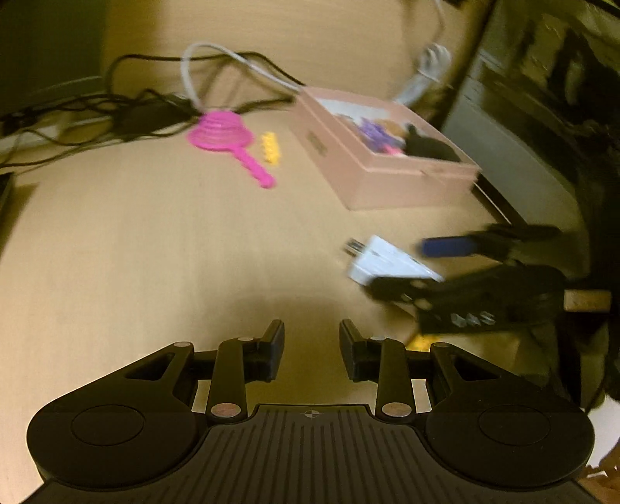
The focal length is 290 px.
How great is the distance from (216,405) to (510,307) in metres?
0.13

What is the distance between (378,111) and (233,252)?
362 millimetres

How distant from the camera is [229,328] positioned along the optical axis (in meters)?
0.18

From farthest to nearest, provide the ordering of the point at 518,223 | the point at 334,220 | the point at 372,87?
the point at 372,87 > the point at 518,223 > the point at 334,220

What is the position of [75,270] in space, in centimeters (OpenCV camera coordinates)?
(-18.4, 1.2, 17.1)

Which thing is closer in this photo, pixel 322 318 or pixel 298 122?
pixel 322 318

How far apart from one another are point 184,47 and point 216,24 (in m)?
0.06

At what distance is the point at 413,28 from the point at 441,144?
0.842 ft

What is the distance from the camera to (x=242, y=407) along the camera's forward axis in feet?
0.20

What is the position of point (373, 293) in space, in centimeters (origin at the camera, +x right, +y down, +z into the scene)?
(4.4, 2.6, 19.7)

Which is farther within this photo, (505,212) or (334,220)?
(505,212)

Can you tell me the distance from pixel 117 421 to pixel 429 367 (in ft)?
0.30

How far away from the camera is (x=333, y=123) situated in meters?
0.30

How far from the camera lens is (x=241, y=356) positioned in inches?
3.28

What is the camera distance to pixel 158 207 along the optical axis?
23.6 centimetres

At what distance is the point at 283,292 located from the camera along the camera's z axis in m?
0.21

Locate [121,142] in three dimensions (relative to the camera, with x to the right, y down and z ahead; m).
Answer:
(-0.243, -0.145, 0.293)

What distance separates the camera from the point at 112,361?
14.1 centimetres

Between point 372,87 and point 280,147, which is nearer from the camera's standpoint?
point 280,147

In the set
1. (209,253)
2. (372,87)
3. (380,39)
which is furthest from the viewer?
(372,87)

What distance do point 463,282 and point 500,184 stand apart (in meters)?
0.33

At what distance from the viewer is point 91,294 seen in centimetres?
16.5

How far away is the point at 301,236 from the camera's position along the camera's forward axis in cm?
25.4
